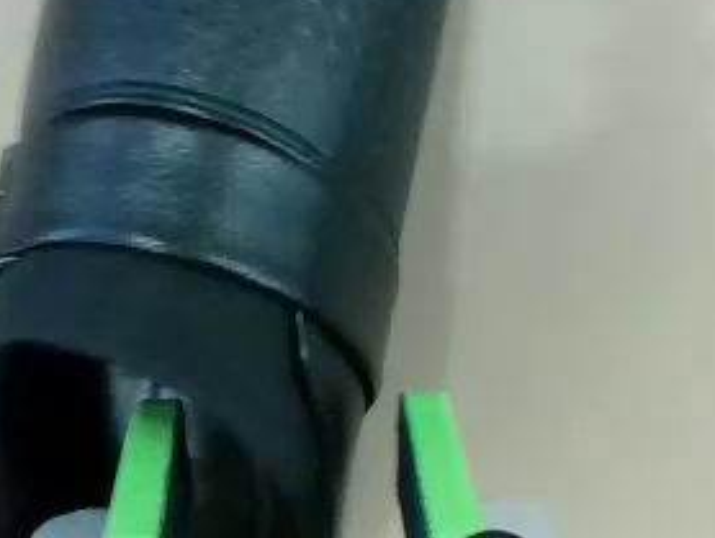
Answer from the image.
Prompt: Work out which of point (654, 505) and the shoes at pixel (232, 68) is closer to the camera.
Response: That's the shoes at pixel (232, 68).

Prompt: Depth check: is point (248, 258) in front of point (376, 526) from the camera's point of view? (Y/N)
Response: Y

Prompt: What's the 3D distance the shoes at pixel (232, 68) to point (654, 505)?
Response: Straight line: 6.2 inches.

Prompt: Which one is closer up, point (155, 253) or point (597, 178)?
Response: Going with point (155, 253).

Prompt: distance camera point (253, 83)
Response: 5.7 inches from the camera.

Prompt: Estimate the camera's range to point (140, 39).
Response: Somewhere near 5.7 inches.

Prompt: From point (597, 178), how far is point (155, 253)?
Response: About 4.4 inches, straight-line.

